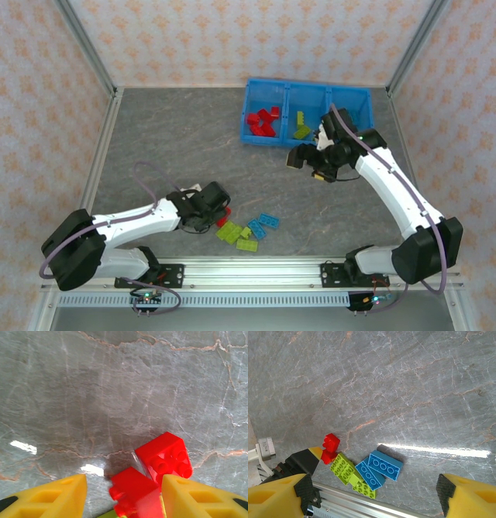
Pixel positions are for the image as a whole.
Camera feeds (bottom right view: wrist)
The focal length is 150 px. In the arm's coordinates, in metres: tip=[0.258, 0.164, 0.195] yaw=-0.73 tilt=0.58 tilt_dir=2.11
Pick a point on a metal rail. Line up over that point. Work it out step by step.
Metal rail: at (364, 502)
Spot straight below the gripper: (434, 417)
Offset right in the image ≈ -0.139 m
Offset up in the image ≈ -0.239 m
Image right, in the arm's axes = (cos(yaw), sin(yaw)) = (cos(-0.73), sin(-0.73)) = (0.745, -0.667)
Image up, in the arm's axes = (-sin(yaw), cos(yaw)) = (0.667, 0.745)
Move = offset right · image right + offset up · image up = -0.139 · (0.745, -0.667) + (-0.239) · (0.667, 0.745) = (-0.263, -0.085) m
Goal = tip + move = (0.258, 0.164) + (-0.263, -0.085) = (-0.005, 0.079) m
Length of the move = √((-0.263)² + (-0.085)²) = 0.276 m
Lined up before moving (within 0.02 m)? 0.276 ≥ 0.02, so no
